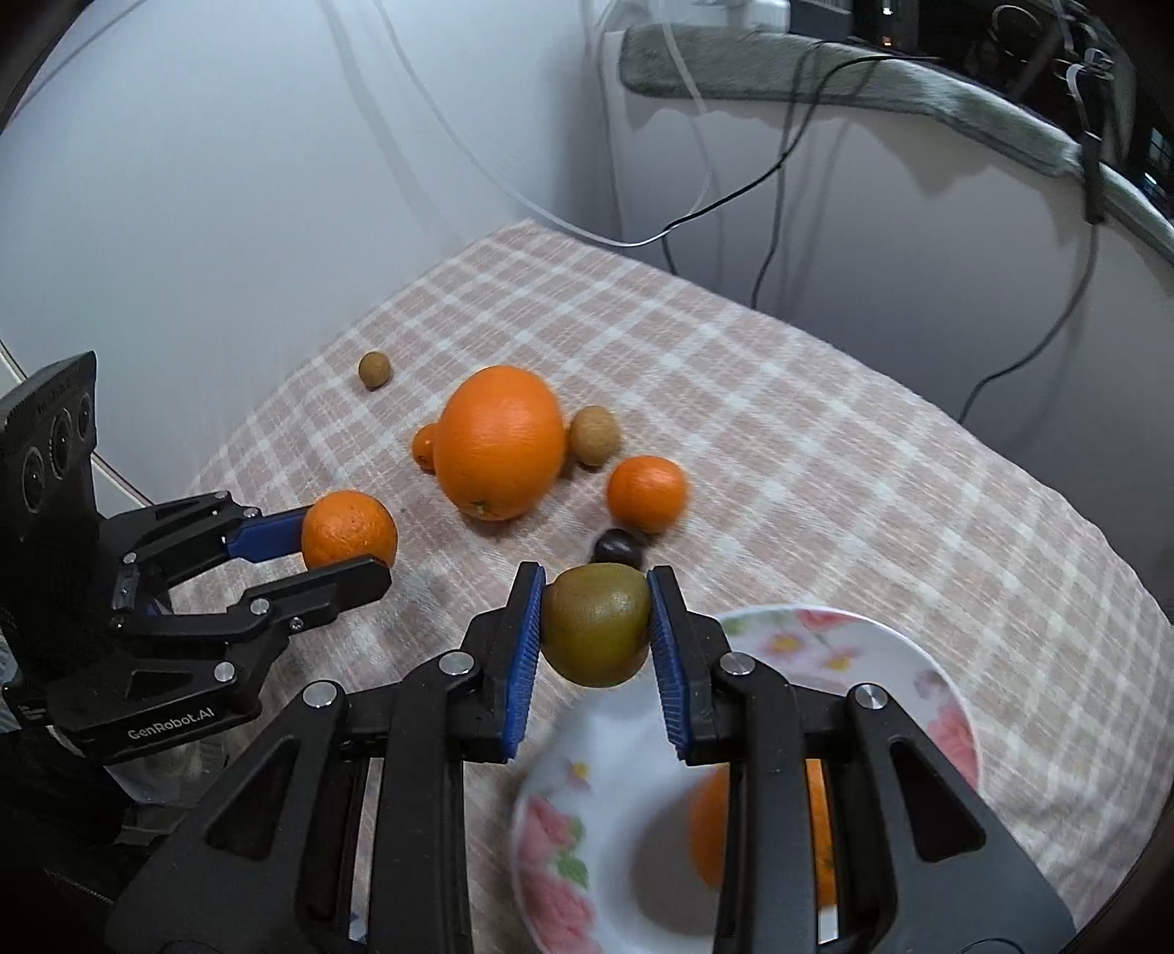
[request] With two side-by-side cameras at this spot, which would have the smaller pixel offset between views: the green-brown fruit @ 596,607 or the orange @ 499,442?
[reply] the orange
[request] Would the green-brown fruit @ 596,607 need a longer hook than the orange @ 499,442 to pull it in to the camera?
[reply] no
